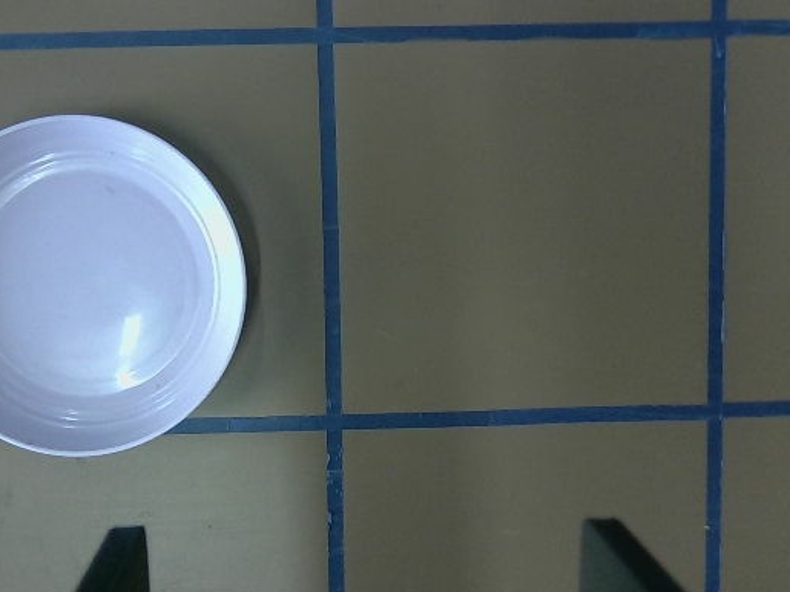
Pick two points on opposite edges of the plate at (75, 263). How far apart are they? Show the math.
Actual size ~ 19.8 cm
Edges: (74, 115), (74, 454)
Size in pixels = 454 - 115 = 339 px
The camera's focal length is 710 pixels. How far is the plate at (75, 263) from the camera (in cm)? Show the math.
Distance = focal length * actual size / size in pixels = 710 * 19.8 / 339 = 41.5 cm
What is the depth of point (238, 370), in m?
0.442
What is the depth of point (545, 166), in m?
0.439
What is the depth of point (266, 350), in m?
0.442
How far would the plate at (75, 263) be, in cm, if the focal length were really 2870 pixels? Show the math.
Distance = focal length * actual size / size in pixels = 2870 * 19.8 / 339 = 167.6 cm
